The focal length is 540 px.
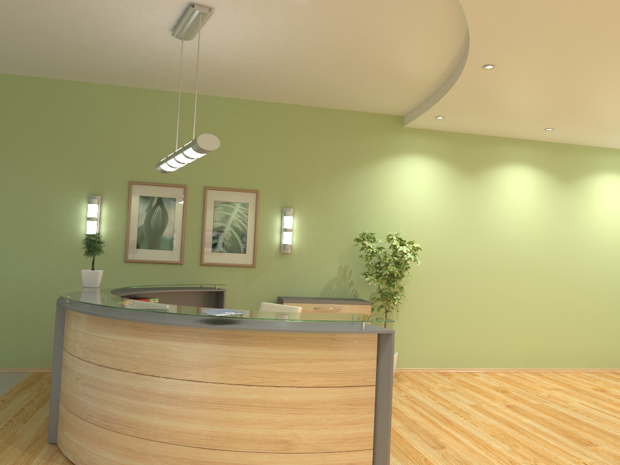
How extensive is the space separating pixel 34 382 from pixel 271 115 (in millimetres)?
4195

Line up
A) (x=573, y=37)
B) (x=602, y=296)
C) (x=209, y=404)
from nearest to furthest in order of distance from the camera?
(x=209, y=404) < (x=573, y=37) < (x=602, y=296)

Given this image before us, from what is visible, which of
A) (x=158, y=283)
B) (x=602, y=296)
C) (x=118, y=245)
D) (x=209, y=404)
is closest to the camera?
(x=209, y=404)

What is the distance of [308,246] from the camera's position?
706 centimetres

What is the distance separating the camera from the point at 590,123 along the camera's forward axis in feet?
22.3

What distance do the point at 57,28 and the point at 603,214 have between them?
7567 mm

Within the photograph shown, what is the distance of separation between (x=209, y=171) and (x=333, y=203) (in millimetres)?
1670

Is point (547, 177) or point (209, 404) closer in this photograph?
point (209, 404)

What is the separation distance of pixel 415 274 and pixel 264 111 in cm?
299

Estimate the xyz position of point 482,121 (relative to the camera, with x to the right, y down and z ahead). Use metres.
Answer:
(2.23, -1.43, 6.93)

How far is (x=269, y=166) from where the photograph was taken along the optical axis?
275 inches

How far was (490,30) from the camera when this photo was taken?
13.9 feet

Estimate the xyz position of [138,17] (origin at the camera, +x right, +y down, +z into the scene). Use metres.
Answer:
(-1.49, -1.86, 4.65)

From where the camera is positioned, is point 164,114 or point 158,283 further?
point 164,114

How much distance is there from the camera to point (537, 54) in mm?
4669

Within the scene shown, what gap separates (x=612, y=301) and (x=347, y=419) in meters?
6.41

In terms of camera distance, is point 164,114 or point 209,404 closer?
point 209,404

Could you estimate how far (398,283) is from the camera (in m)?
7.31

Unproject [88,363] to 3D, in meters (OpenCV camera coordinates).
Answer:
(-1.50, 0.89, 3.63)

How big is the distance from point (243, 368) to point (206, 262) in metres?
3.72

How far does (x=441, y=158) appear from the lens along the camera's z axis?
7.51 metres

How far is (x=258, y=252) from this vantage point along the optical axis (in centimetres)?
692

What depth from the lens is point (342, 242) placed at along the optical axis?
716cm
